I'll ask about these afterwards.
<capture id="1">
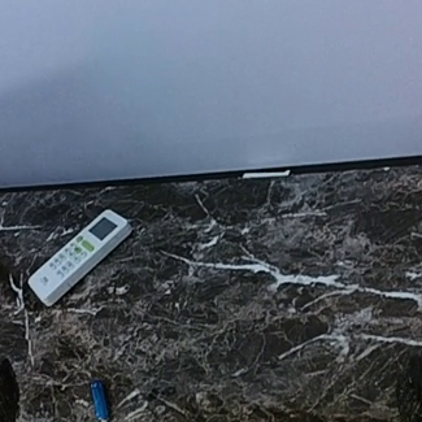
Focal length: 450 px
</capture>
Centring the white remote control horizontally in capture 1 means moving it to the right.
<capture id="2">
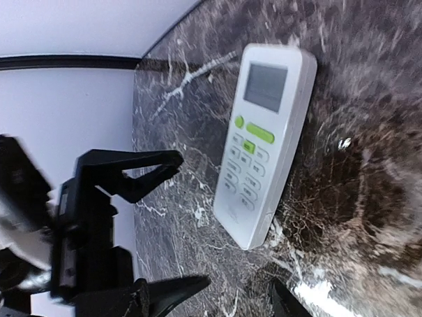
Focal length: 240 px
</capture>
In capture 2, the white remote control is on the right.
